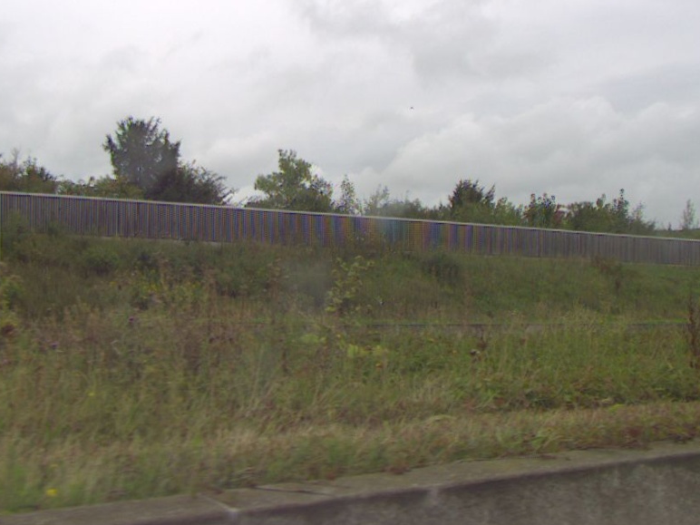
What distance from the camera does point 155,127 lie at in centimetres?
3896

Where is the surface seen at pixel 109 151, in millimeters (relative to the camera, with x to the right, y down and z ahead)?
(-10658, -4720, 38453)

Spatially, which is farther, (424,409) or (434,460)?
(424,409)

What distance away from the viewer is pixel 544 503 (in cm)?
283

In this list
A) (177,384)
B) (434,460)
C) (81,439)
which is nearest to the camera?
(434,460)

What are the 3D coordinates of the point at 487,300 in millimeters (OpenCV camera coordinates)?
(5631, 1547, 38874)

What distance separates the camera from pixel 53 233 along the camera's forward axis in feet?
103

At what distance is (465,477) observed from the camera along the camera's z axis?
2.72 metres

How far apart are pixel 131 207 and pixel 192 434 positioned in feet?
105

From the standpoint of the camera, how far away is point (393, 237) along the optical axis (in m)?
41.4

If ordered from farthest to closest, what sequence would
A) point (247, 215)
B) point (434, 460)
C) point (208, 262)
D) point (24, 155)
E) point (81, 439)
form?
point (247, 215) → point (24, 155) → point (208, 262) → point (81, 439) → point (434, 460)

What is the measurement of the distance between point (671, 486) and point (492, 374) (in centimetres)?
225

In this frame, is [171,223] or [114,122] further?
[114,122]

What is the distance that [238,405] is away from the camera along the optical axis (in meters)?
4.30

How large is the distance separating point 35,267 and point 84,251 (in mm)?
2111

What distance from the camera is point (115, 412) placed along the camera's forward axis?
151 inches

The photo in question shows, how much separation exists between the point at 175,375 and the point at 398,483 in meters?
2.54

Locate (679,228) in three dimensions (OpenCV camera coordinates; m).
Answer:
(21.82, -2.14, 64.39)

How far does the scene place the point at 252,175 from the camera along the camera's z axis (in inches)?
1690

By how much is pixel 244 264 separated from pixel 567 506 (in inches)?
1260

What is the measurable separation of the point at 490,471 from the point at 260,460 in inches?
27.7

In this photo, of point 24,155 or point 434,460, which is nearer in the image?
point 434,460

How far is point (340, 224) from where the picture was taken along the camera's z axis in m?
40.3
